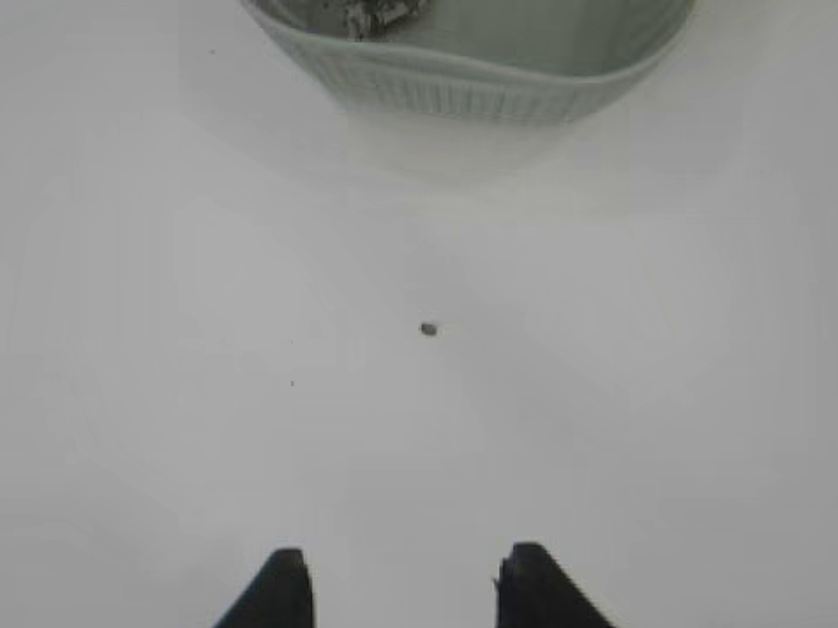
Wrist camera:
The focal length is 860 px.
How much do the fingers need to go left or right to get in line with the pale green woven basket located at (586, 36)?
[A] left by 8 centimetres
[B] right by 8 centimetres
[B] right by 8 centimetres
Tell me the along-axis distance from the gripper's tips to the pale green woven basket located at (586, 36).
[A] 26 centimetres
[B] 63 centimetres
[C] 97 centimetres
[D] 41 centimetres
[A] 26 centimetres
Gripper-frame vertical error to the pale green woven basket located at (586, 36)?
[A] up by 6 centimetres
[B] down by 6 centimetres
[A] up by 6 centimetres
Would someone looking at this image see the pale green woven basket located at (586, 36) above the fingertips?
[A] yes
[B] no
[A] yes
